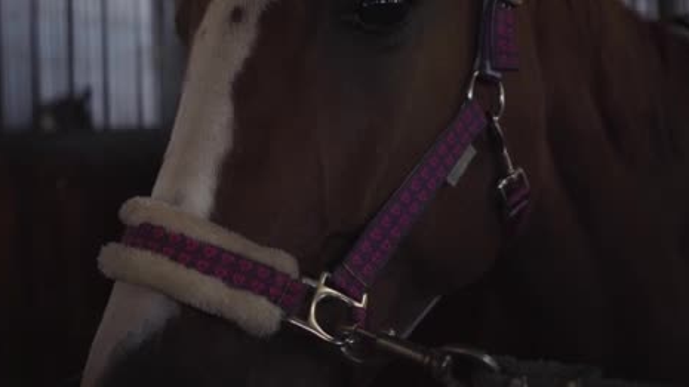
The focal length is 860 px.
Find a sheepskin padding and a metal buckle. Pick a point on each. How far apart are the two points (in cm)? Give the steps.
Sheepskin padding: pixel (191, 288), depth ≈ 70.7 cm
Metal buckle: pixel (314, 304), depth ≈ 74.1 cm
Difference in the image plane ≈ 10.6 cm
Depth difference = 74.1 − 70.7 = 3.4 cm
Distance = √(difference in the image plane² + depth difference²) = √(10.6² + 3.4²) = 11.1 cm
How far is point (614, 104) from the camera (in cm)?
93.0
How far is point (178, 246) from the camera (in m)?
0.71
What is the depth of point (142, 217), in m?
0.73
